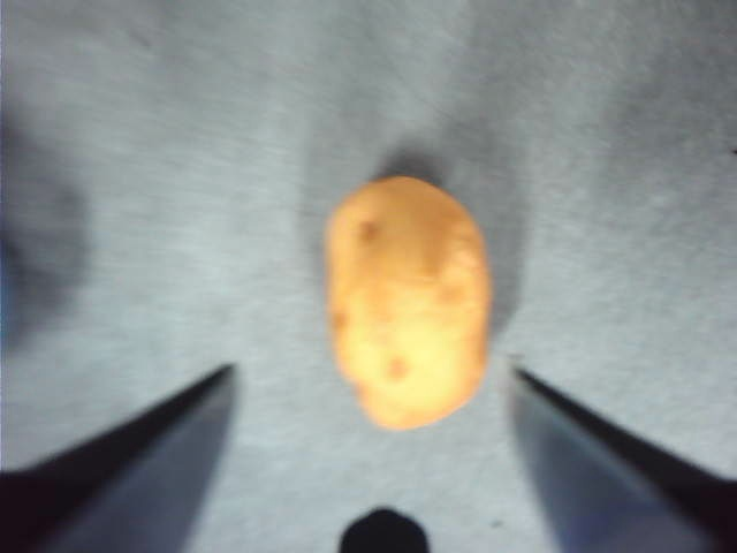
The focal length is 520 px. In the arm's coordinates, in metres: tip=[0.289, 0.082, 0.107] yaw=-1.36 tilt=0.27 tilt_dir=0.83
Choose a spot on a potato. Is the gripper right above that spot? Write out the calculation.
Potato: at (408, 301)
Where the gripper would land: (394, 335)
Error right in the image ≈ 0.004 m
Error up in the image ≈ 0.013 m
Image right, in the arm's axes = (cos(yaw), sin(yaw)) = (cos(-1.36), sin(-1.36)) = (0.209, -0.978)
Image up, in the arm's axes = (-sin(yaw), cos(yaw)) = (0.978, 0.209)
Move = error right × image right + error up × image up = 0.004 × (0.209, -0.978) + 0.013 × (0.978, 0.209) = (0.014, -0.001) m
Target = tip + move = (0.289, 0.082) + (0.014, -0.001) = (0.303, 0.081) m
Distance to move = √(0.014² + (-0.001)²) = 0.014 m
Lined up (within 0.02 m)? 0.014 < 0.02, so yes
